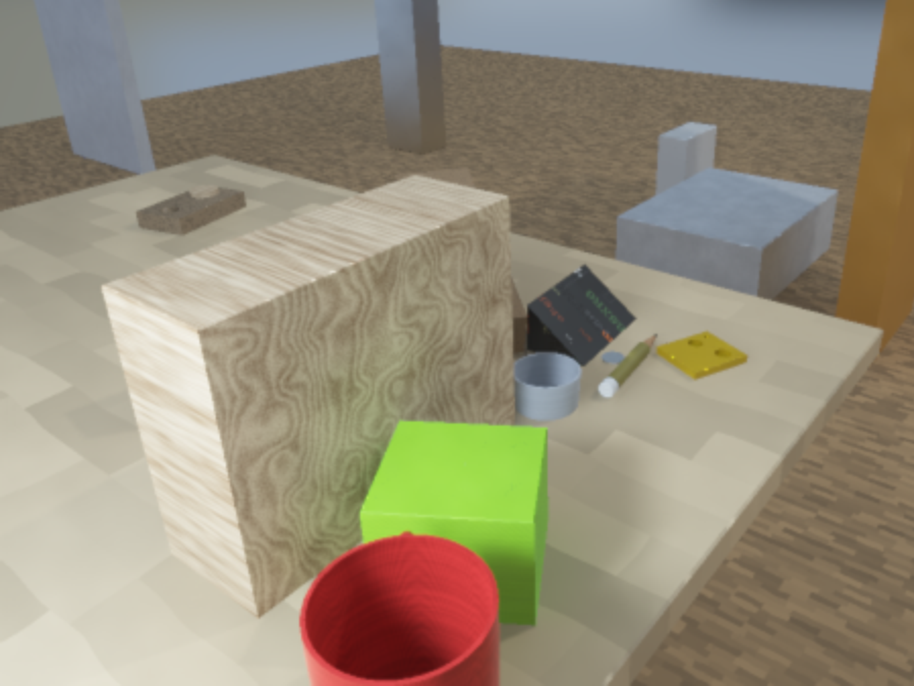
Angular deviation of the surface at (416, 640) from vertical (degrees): 5
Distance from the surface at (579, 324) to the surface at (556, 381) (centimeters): 8.6
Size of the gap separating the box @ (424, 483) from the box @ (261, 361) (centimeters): 0.5
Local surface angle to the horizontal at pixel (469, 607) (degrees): 89
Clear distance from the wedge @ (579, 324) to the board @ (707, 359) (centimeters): 4.7
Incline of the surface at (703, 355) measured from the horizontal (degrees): 3
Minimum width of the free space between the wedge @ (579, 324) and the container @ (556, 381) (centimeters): 4.2
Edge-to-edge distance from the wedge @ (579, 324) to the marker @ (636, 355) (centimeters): 3.1
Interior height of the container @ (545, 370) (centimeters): 3.0
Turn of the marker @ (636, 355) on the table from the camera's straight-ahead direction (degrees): 36
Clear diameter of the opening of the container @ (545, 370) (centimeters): 5.6
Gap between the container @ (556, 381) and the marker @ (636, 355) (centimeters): 1.9
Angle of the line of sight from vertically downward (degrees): 61
